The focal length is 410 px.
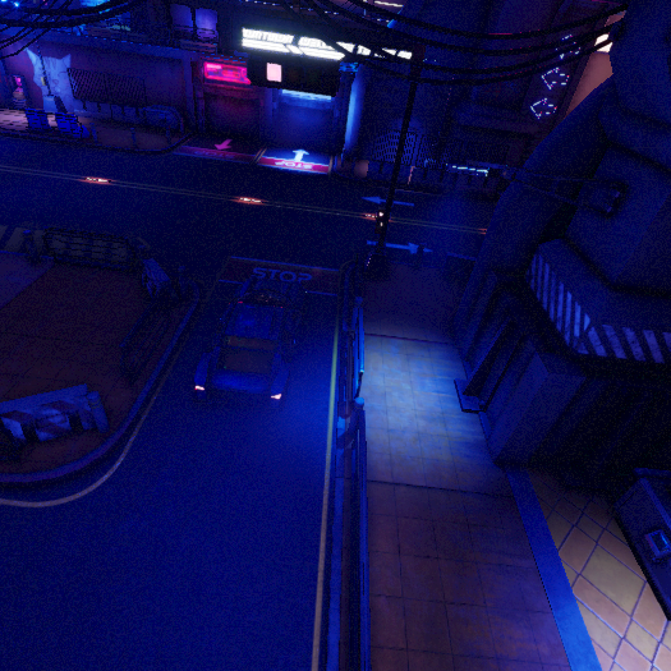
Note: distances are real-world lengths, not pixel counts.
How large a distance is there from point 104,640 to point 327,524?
3844mm

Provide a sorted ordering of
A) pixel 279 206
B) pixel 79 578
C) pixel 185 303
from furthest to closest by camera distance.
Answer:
1. pixel 279 206
2. pixel 185 303
3. pixel 79 578

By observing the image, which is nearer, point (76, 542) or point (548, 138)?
point (76, 542)

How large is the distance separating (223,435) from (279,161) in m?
21.3

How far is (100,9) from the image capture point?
9.00m

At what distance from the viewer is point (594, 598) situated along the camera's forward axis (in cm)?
722

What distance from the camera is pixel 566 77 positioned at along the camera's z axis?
21999mm

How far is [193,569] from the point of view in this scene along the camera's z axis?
693cm

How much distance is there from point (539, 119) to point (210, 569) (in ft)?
87.8

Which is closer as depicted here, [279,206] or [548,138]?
[548,138]

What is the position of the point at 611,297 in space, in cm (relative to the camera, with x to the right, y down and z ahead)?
(495, -69, 741)

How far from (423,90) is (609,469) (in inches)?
948

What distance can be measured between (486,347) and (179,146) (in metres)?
23.9

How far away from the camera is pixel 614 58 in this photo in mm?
6767

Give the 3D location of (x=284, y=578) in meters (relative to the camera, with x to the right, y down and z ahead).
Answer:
(-0.88, 4.15, 7.01)

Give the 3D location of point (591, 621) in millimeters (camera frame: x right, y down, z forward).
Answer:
(4255, 4772, 6924)

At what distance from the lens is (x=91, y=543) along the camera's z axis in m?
7.03

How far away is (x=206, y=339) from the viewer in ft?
38.0

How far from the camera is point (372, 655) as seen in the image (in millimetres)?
6169

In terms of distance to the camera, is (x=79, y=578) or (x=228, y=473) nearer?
(x=79, y=578)

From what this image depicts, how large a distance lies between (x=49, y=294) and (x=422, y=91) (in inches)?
931

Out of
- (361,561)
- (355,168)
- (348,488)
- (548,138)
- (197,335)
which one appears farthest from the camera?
(355,168)

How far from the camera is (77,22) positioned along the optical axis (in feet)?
29.7
